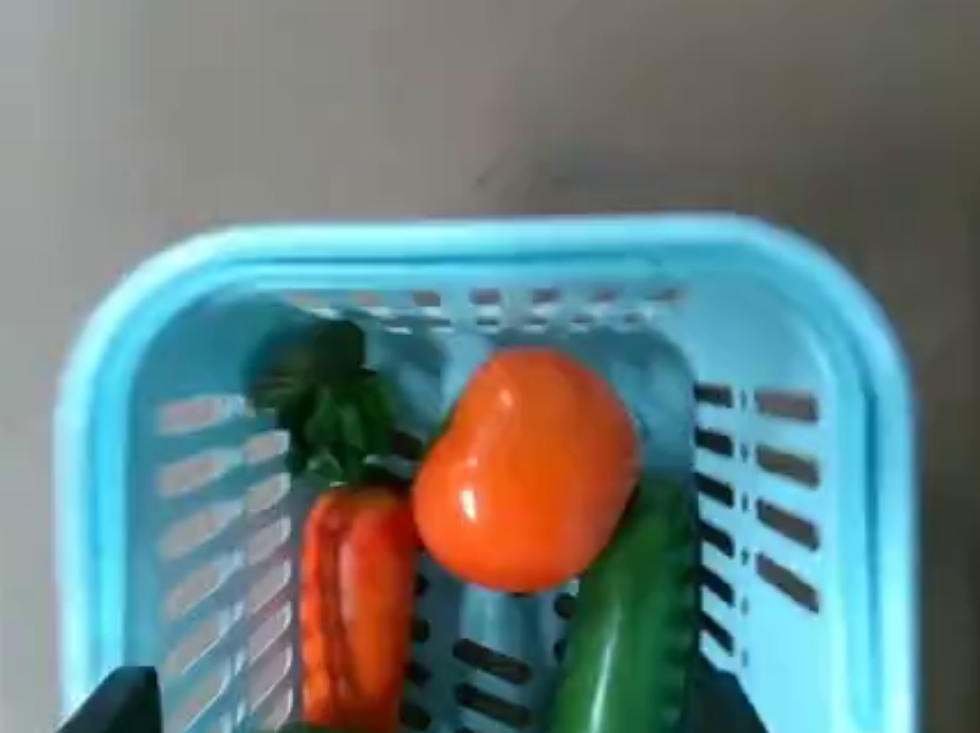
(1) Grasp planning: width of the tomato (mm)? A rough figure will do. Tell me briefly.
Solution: The breadth of the tomato is about 66 mm.
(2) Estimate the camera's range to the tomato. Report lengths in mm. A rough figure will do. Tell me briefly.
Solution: Seen from the camera, the tomato lies at a depth of 279 mm.
